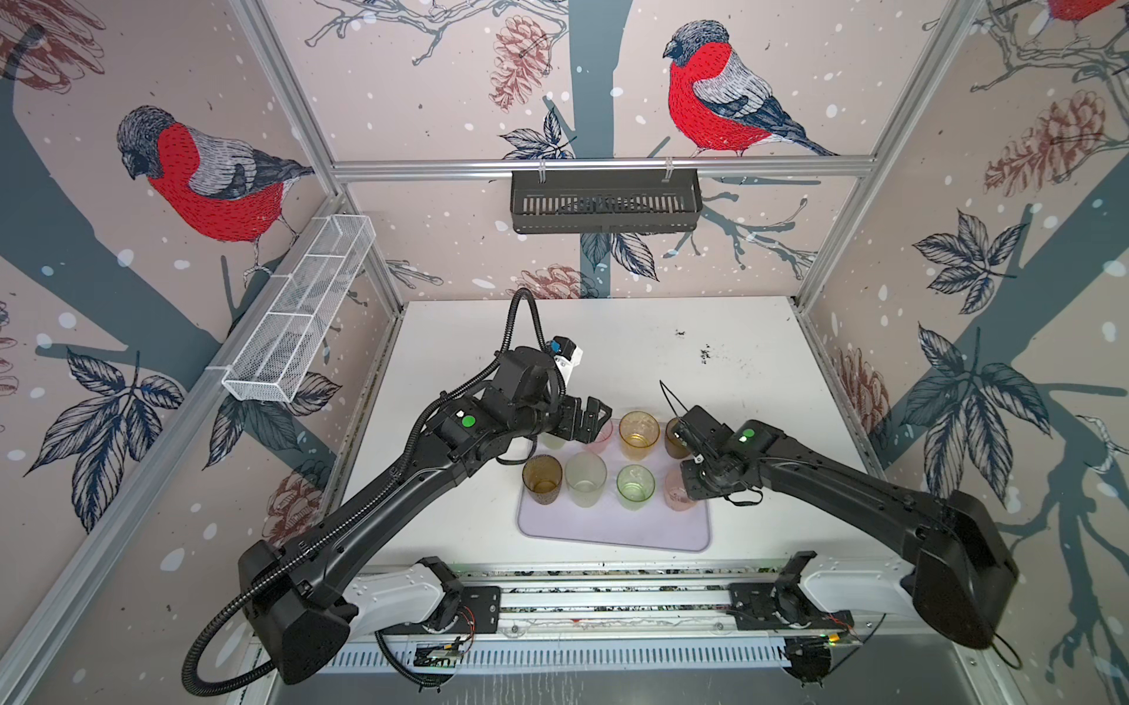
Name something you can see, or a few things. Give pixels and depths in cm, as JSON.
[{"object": "small bright green glass", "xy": [635, 483], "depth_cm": 87.4}, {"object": "olive amber textured glass", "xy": [543, 476], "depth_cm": 85.4}, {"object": "pale green short glass", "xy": [551, 441], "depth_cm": 93.9}, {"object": "yellow faceted glass", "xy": [637, 433], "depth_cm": 94.1}, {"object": "tall pale green glass", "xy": [585, 472], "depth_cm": 81.6}, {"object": "pink faceted glass", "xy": [607, 432], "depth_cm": 88.0}]
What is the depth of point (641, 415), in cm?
88.8
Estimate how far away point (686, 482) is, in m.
0.74
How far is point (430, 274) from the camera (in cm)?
119.9
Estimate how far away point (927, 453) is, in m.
0.82
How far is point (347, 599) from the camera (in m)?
0.48
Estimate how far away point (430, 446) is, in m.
0.48
